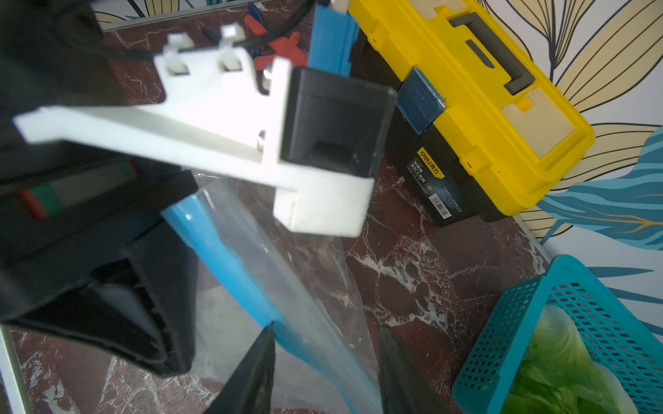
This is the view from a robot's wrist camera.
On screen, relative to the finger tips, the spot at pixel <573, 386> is lower.
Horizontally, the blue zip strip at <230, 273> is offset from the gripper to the left.
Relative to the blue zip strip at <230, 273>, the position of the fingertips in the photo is lower.
